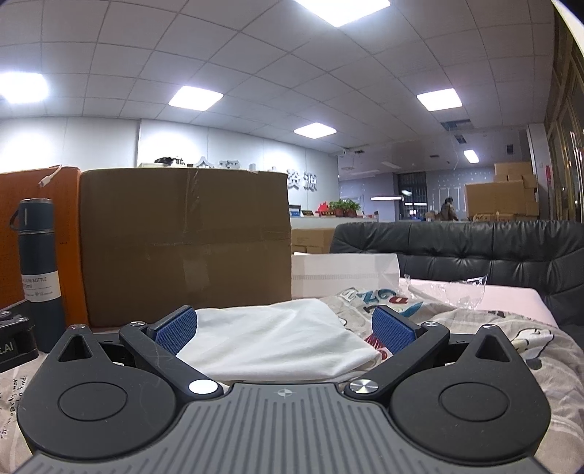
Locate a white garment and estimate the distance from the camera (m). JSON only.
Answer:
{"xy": [277, 339], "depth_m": 0.290}

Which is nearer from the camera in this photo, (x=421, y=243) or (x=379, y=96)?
(x=421, y=243)

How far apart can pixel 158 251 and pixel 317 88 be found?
127.94 inches

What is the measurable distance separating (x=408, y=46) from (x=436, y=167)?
408.5 cm

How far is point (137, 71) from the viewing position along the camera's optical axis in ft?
7.07

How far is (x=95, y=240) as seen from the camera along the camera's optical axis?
38.6cm

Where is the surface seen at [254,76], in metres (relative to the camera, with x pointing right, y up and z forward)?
(-0.324, 1.884, 2.678)

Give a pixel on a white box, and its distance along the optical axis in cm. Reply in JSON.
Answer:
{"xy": [343, 274], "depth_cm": 63.4}

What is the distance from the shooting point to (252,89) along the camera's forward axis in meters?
3.00

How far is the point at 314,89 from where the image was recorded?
302.1cm

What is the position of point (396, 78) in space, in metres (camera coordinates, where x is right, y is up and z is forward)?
(1.325, 1.918, 2.567)

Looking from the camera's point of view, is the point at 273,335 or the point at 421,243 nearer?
the point at 273,335

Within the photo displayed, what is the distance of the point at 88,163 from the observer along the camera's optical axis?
284.2 cm

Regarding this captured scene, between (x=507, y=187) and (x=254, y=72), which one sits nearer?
(x=507, y=187)

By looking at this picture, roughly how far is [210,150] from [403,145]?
11.970 ft

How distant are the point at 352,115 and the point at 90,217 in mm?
4139

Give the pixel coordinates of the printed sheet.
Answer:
(511, 328)

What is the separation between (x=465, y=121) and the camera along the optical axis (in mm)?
3354

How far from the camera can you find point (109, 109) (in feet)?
9.19

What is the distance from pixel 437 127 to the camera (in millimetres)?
3823
